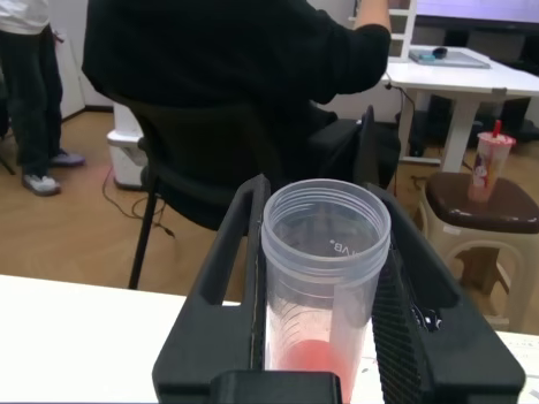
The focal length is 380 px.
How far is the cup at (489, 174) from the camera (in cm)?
100.8
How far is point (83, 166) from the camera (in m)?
2.230
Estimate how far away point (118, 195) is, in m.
1.954
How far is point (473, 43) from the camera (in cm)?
251.1
